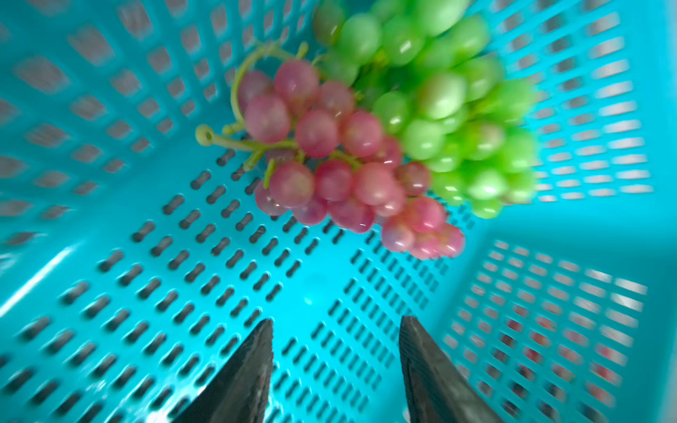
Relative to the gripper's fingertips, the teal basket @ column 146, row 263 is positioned 0.081 m to the left, 0.021 m up and 0.017 m forward.
